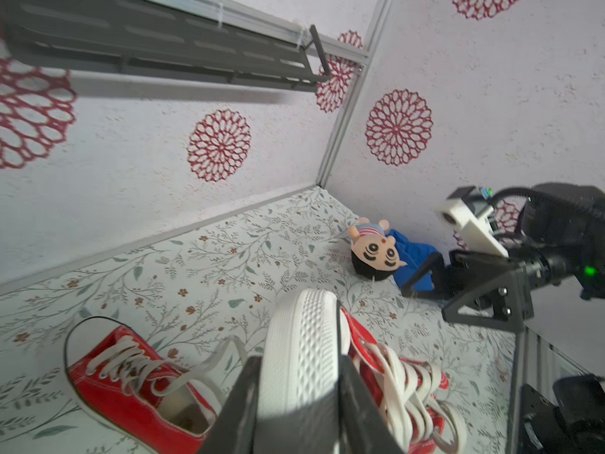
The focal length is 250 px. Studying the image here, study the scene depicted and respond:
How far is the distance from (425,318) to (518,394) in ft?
0.712

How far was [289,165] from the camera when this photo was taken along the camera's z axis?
80.1 centimetres

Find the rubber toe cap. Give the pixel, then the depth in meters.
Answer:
[301, 354], 0.078 meters

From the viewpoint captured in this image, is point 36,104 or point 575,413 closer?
point 36,104

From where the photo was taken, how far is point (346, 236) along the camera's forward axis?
760 mm

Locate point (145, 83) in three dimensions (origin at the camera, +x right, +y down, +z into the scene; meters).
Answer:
(-0.251, -0.216, 0.409)

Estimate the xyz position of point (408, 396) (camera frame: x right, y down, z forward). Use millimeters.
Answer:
(30, 45, 71)

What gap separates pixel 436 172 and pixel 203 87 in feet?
2.163

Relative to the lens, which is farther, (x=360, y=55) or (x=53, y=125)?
(x=360, y=55)

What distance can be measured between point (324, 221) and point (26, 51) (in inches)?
25.53

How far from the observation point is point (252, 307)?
497 millimetres

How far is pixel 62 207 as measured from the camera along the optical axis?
409 mm

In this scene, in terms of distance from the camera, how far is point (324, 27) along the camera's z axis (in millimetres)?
606

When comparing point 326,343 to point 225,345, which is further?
point 225,345

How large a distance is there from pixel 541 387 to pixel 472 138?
0.576 meters

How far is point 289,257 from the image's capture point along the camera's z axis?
0.626 metres

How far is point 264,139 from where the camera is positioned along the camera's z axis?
2.184 ft

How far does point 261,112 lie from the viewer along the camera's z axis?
0.613m
